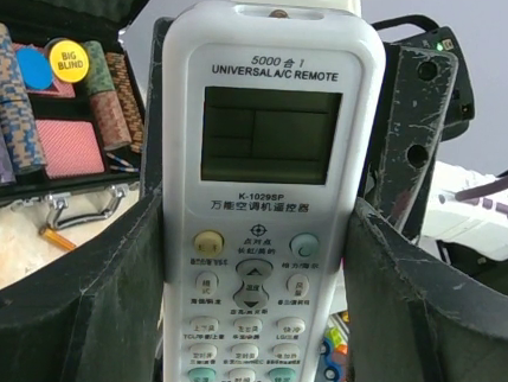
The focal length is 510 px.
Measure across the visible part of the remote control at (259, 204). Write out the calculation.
Physical size ≈ 4.8 cm
Edges: (164, 204), (353, 204)
Size in pixels = 353 - 164 = 189 px
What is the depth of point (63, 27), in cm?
62.8
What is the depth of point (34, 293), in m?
0.078
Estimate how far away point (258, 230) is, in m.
0.132
